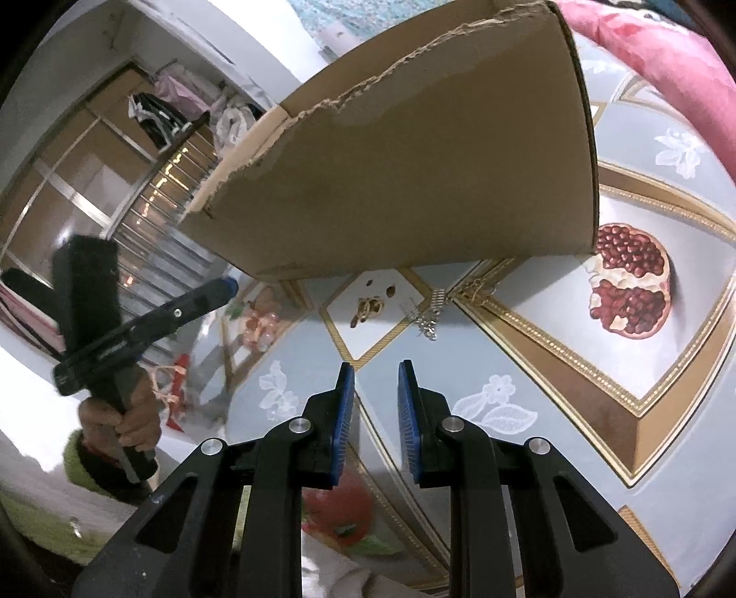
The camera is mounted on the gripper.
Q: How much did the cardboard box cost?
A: The photo doesn't show what the box cost, so I can't tell.
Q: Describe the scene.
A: A wrist or hand-held gripper camera looks over a table covered with a patterned cloth printed with fruit and flowers, where an open cardboard box stands and some small metallic items lie nearby. On the left, a hand holds a black device with a blue tip. Behind it are a barred railing and some hanging fabric or bags.
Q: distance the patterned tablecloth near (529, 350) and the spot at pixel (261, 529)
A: 0.149 metres.
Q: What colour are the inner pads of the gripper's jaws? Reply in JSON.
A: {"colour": "blue"}
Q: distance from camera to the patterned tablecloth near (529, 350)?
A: 0.141 metres.
